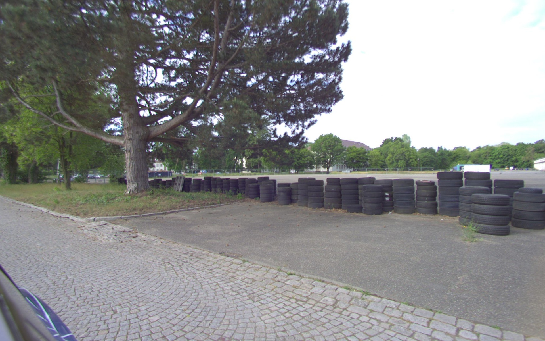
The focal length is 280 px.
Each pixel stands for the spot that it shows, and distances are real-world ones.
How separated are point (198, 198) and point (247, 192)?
425cm

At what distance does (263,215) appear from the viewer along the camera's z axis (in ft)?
31.4

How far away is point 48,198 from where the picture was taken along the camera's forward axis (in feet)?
49.3

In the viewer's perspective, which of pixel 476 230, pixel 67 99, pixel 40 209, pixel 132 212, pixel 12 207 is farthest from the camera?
pixel 67 99

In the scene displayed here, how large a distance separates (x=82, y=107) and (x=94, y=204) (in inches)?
419

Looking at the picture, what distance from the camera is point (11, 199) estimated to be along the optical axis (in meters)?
18.4

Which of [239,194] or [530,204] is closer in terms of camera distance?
[530,204]

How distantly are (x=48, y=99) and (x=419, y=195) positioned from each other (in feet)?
76.3

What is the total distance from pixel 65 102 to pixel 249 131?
15.4 m

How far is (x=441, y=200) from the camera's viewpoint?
850 cm

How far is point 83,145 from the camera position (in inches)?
837

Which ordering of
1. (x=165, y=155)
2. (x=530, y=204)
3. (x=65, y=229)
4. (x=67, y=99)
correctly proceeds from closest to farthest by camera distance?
(x=530, y=204) → (x=65, y=229) → (x=67, y=99) → (x=165, y=155)

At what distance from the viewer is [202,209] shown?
453 inches

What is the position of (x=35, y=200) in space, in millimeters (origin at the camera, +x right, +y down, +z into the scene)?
(-12628, 1622, 15391)

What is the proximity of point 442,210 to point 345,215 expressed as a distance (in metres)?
2.88

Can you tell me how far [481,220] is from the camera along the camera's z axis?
5.94 m

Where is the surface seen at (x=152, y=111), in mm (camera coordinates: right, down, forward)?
(-6059, -2947, 14753)

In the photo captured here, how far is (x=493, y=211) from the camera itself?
5.92 metres

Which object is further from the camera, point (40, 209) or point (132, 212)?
point (40, 209)

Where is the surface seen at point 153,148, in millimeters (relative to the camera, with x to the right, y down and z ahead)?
(-7912, -1437, 19581)

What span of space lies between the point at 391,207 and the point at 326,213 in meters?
2.15

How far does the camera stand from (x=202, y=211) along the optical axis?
10835 millimetres
